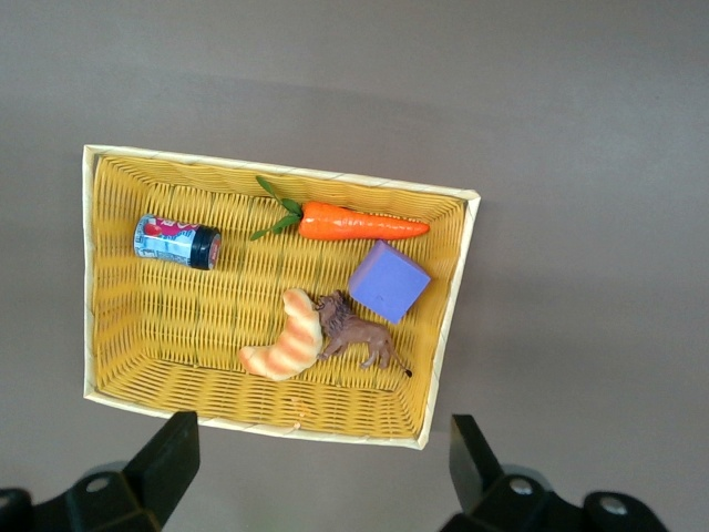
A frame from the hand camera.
**Does hugging the left side of the frame give less or more clearance from the yellow basket at [168, 324] than hugging the right side?
(a) more (b) less**
b

**If the yellow basket at [168, 324] were pushed directly toward the centre of the photo, which way would it move in the image, right or left?
(a) right (b) left**
a

